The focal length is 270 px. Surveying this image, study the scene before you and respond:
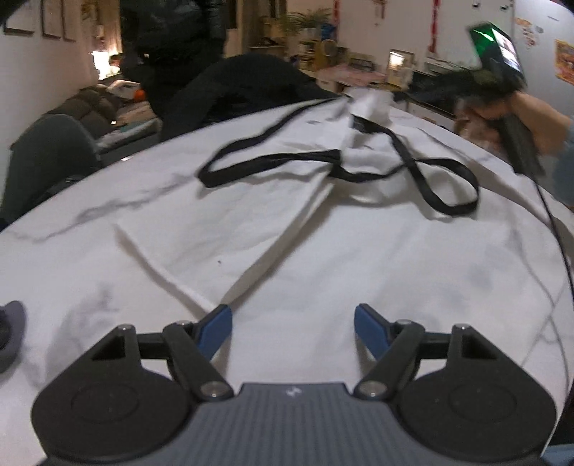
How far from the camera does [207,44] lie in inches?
35.58

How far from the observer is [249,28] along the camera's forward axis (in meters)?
3.452

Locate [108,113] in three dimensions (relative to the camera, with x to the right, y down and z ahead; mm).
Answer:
(-1659, -1196, 1732)

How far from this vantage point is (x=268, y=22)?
3404 mm

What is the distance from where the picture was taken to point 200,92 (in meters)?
0.648

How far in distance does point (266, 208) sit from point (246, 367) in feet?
0.440

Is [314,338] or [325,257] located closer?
[314,338]

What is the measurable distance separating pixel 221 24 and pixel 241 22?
3.793m

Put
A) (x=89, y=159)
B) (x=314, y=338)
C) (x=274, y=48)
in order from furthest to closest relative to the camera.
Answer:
(x=274, y=48)
(x=89, y=159)
(x=314, y=338)

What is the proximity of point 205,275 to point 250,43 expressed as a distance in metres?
5.077

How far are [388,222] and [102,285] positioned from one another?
0.254m

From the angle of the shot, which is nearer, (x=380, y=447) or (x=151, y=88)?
(x=380, y=447)

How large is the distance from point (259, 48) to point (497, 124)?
472.7 cm

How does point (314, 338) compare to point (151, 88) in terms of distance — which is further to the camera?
point (151, 88)

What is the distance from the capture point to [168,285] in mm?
181

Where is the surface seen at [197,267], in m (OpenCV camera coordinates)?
(-0.073, 0.015, 0.193)

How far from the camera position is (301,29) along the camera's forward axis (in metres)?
2.570

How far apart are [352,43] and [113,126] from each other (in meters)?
2.620

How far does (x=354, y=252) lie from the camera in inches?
7.86

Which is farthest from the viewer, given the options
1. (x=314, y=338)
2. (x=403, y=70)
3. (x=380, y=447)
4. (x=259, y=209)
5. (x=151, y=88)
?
(x=403, y=70)

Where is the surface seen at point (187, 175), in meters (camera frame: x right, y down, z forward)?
(-0.127, -0.085, 0.291)

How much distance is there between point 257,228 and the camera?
214 mm

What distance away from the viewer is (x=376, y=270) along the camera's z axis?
0.614ft
